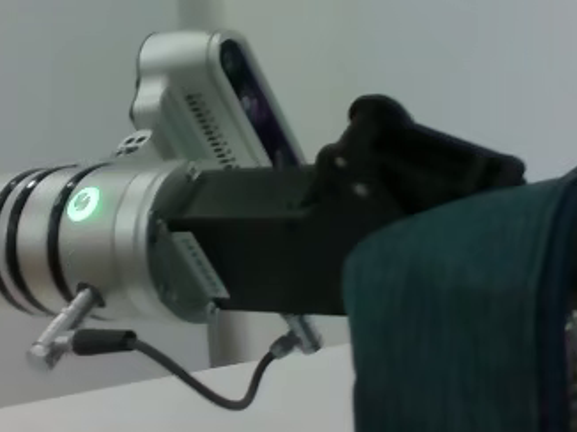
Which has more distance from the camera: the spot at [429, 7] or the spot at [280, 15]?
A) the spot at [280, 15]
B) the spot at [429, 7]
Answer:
A)
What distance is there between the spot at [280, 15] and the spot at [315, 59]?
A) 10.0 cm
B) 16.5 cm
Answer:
A)
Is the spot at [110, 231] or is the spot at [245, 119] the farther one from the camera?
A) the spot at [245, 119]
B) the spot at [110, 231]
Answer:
A)
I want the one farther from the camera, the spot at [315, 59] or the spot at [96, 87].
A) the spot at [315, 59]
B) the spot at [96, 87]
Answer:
B)
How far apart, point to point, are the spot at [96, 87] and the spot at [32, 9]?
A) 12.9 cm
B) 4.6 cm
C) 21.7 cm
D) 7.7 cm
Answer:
A)
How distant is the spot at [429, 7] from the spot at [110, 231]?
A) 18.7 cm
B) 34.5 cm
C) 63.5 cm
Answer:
C)
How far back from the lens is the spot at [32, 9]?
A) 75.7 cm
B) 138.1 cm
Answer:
B)
